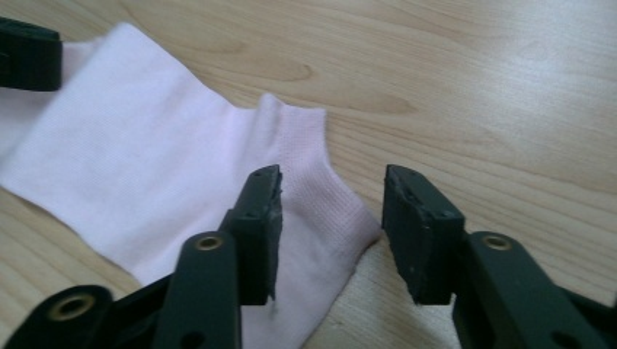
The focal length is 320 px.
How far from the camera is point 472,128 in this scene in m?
0.131

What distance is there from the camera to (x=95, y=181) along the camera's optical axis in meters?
0.132

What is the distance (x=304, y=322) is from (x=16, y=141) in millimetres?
153

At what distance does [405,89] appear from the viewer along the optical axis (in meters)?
0.144

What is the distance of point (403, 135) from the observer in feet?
0.432

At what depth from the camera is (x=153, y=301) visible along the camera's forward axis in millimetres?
63

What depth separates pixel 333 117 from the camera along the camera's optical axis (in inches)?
5.48

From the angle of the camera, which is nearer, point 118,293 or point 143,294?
point 143,294

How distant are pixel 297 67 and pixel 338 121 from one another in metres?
0.039

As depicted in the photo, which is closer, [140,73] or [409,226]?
[409,226]

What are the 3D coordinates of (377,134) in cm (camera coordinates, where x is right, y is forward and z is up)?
(2.9, 13.3, 1.7)

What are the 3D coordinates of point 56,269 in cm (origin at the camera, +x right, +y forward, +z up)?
(-9.3, 11.5, -3.5)

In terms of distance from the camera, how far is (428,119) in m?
0.135

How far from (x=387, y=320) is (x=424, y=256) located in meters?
0.038

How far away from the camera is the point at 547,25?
15.7 cm

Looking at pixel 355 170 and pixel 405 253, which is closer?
pixel 405 253

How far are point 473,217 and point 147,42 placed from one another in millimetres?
166
